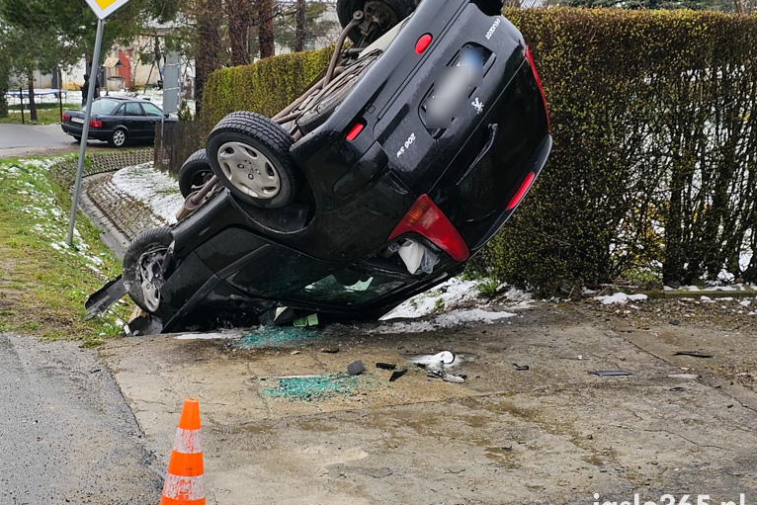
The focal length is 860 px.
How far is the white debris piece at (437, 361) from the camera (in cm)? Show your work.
Edges: (411, 363), (456, 354)
Actual size ≈ 29.4 cm
Apparent size = √((456 - 411)² + (363 - 354)²) = 46 px
Depth = focal length × actual size / apparent size = 860 × 29.4 / 46 = 549.7 cm
